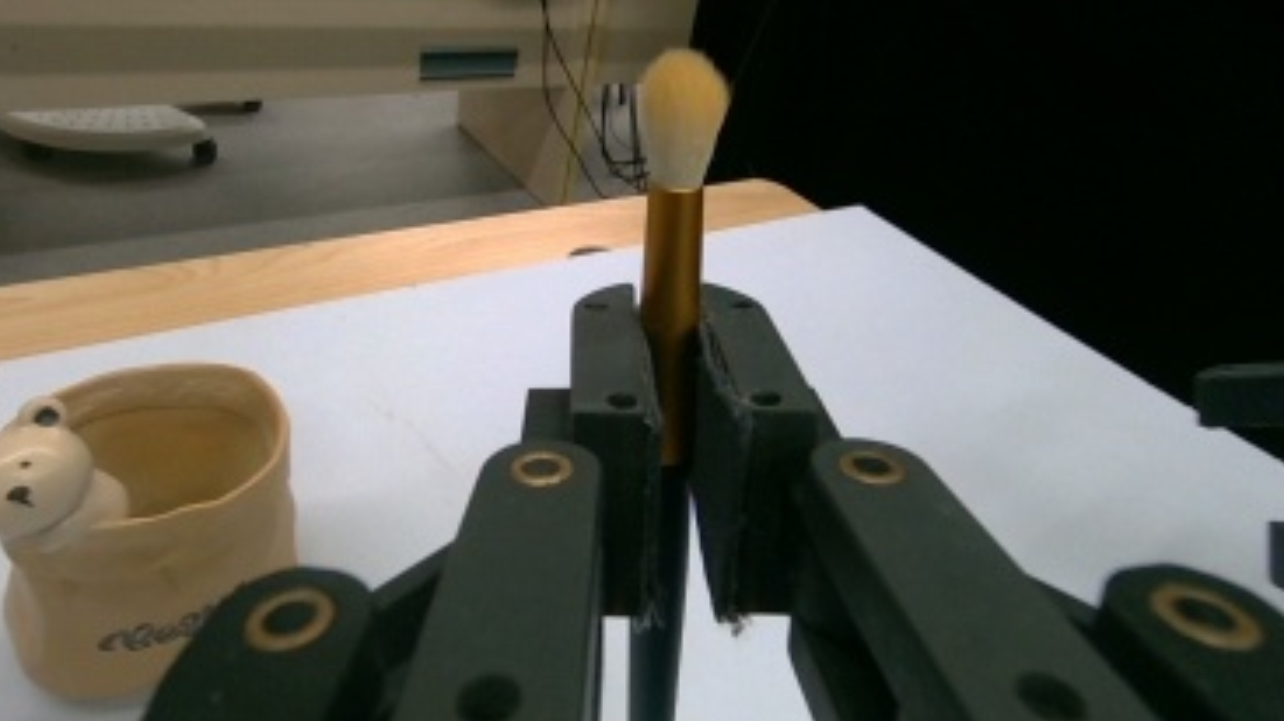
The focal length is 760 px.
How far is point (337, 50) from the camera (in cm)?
136.0
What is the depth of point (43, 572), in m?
0.198
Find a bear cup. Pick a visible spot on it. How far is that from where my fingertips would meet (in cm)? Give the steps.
Where the fingertips would meet: at (649, 355), depth ~ 11.4 cm
Bear cup: at (131, 523), depth ~ 19.6 cm
Forward = object depth - fingertip depth = 19.6 - 11.4 = 8.2 cm
Right of the fingertips ~ -12.8 cm
Down from the fingertips ~ 4.9 cm
Total distance = sqrt(forward**2 + right**2 + down**2) = sqrt(8.2**2 + (-12.8)**2 + 4.9**2) = 16.0 cm
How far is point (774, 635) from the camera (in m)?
0.288
